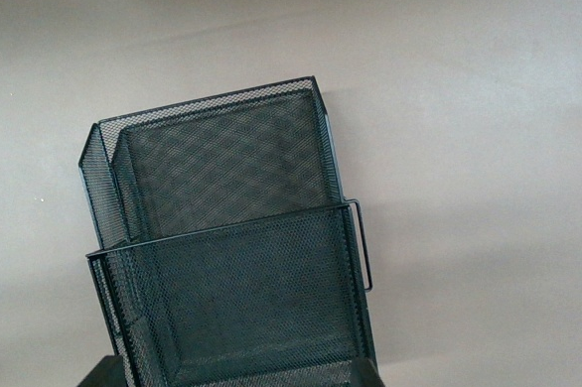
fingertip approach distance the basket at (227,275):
34 cm
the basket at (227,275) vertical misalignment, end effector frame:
4 cm down
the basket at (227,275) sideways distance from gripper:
4 cm to the left
